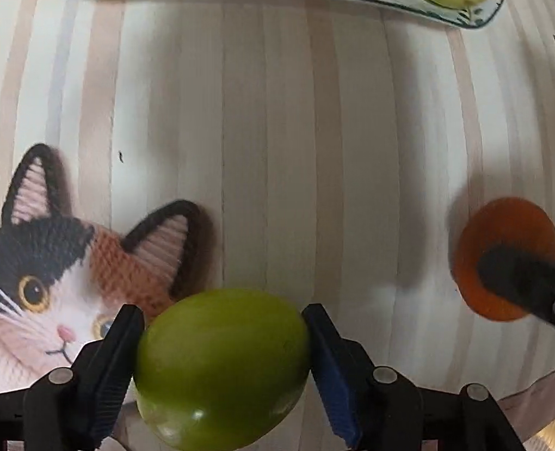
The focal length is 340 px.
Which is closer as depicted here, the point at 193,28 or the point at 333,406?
the point at 333,406

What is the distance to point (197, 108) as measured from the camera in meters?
0.12

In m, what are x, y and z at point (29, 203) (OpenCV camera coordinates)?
(-0.101, -0.009, 0.109)

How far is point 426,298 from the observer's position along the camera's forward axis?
0.15 m

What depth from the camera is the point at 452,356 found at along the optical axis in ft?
0.51

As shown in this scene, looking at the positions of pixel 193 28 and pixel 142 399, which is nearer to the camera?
pixel 142 399

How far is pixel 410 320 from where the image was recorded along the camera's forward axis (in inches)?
5.79

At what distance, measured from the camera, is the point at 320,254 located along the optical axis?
0.14 m

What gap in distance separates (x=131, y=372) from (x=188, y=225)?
0.194ft

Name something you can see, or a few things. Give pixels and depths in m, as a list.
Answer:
- smooth round green fruit (222,370): 0.079 m
- striped cat-print tablecloth (272,136): 0.129 m

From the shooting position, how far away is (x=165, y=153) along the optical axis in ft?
0.40

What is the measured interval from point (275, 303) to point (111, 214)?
0.07 metres

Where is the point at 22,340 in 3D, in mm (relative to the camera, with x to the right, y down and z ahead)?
(-111, 53, 110)

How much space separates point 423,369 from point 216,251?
0.402 feet

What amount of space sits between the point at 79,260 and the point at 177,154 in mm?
58

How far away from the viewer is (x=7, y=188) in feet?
0.35

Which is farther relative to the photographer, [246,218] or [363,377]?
[246,218]

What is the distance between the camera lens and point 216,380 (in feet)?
0.26
